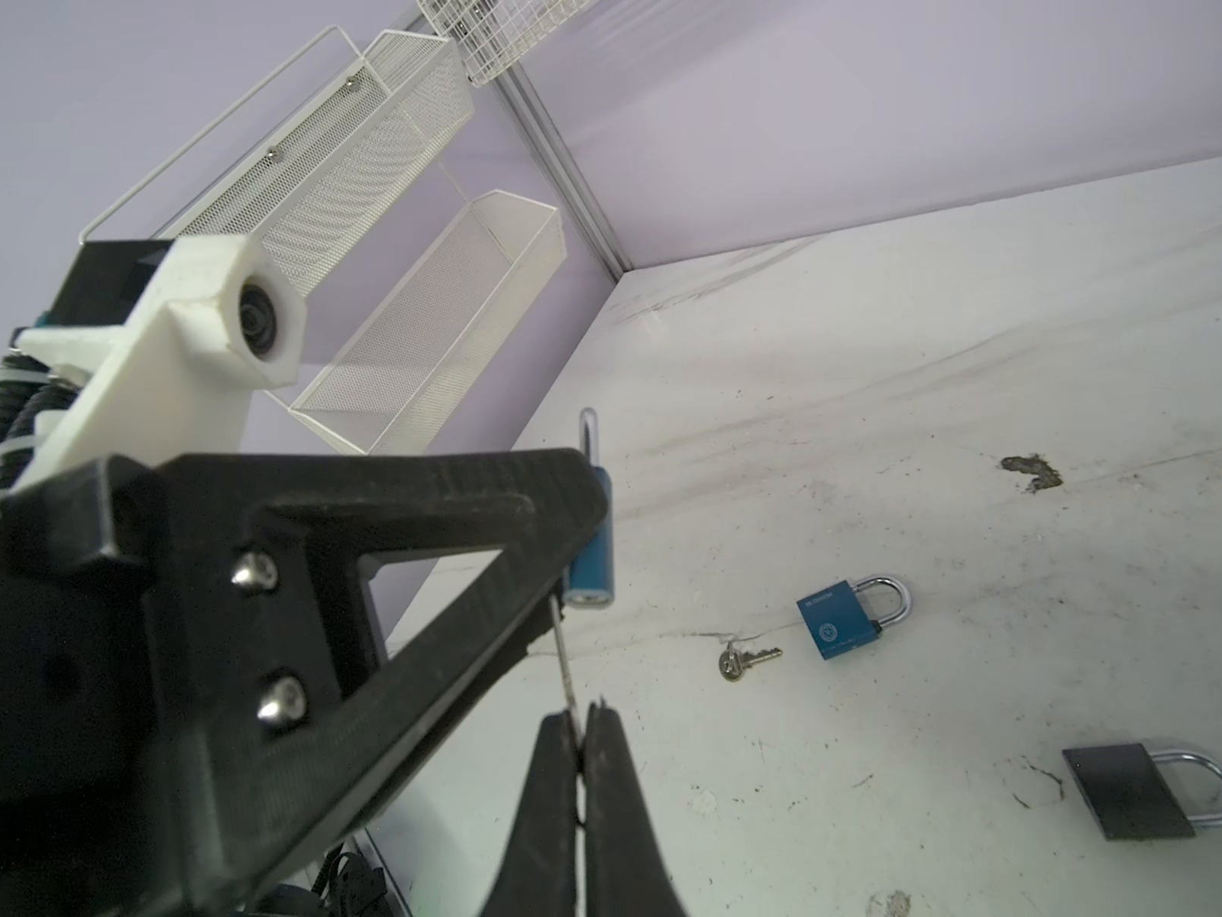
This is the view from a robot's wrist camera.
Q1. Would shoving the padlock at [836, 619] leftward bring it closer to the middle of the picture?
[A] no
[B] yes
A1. [B] yes

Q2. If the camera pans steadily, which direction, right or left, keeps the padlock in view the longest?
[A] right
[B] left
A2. [A] right

